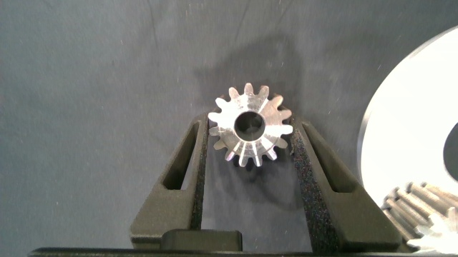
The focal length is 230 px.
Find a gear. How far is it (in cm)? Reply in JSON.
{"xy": [250, 128], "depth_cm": 12.7}
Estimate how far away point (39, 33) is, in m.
0.137
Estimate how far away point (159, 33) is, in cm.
13.3
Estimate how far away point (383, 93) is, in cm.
12.9
